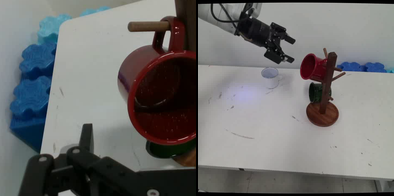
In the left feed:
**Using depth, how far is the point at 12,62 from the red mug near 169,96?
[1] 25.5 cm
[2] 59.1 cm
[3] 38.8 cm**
[2]

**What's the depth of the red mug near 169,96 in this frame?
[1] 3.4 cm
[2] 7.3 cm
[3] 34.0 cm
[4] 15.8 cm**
[3]

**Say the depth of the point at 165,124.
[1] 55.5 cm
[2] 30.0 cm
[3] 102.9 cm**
[2]

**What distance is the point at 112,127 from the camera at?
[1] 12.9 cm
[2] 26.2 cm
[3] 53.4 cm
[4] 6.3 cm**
[3]

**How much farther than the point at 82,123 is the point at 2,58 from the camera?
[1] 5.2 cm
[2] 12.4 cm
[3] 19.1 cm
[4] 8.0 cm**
[3]

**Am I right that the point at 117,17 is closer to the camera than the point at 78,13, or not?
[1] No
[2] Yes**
[2]

